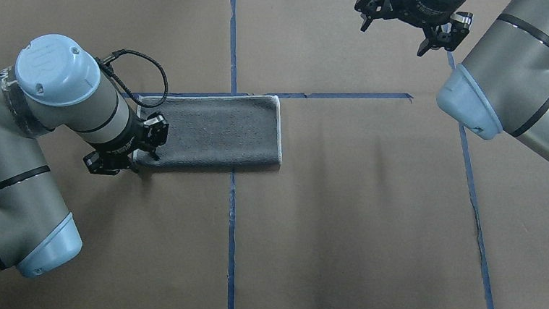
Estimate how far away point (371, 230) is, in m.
0.82
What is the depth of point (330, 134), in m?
0.88
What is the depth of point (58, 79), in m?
0.52
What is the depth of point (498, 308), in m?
0.77
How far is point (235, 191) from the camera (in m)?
0.83
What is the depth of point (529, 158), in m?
0.86
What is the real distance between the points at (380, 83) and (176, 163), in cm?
38.9
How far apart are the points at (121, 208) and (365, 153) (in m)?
0.42
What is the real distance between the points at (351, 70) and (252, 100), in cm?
19.2
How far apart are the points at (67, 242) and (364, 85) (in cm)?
57.7
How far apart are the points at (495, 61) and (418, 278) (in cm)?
40.8
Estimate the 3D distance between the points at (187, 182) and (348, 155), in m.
0.28
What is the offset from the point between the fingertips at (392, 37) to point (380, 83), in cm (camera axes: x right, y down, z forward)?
2.2, 4.8, 14.5
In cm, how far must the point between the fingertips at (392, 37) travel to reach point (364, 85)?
15.6
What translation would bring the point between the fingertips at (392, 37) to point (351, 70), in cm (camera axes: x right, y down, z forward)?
-2.7, 2.2, 16.3
